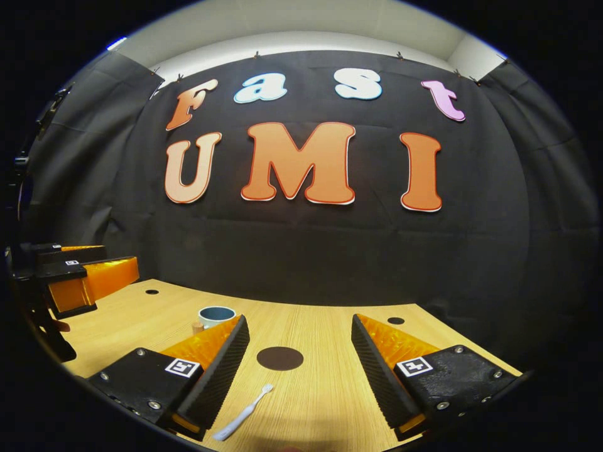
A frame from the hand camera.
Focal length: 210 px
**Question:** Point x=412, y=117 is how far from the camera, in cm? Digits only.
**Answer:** 52.3

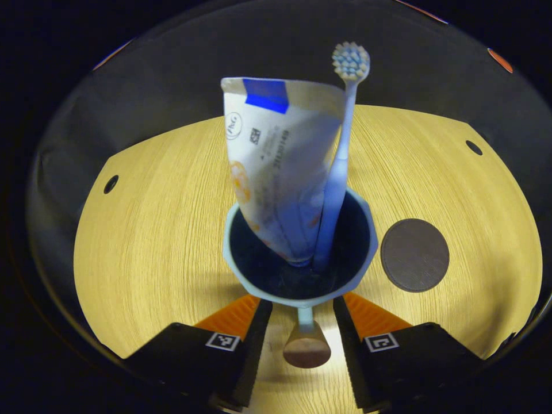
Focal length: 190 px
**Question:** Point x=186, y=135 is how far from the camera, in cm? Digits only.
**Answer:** 34.4

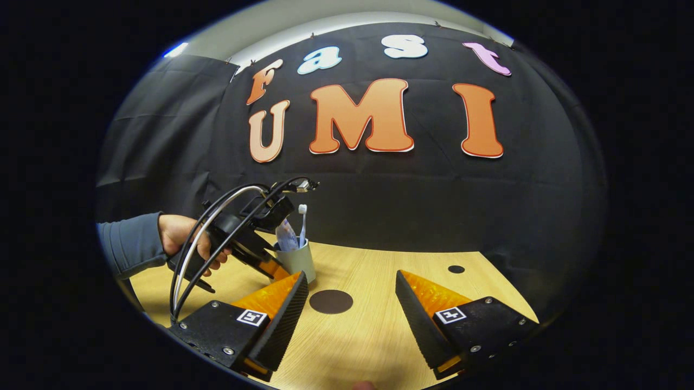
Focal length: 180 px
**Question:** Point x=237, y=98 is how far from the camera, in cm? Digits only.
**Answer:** 66.9

